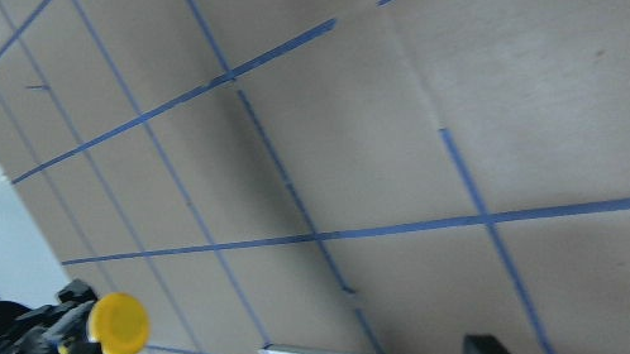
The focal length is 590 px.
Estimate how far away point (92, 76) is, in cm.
97.3
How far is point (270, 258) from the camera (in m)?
0.86
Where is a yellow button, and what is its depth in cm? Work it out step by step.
Location: (117, 320)
Edges: (97, 302), (142, 348)
Size in pixels = sqrt((142 - 97)**2 + (348 - 302)**2) = 64 px
Physical size ~ 4.5 cm
Depth = focal length * physical size / size in pixels = 590 * 4.5 / 64 = 41.5 cm
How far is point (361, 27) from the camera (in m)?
0.58
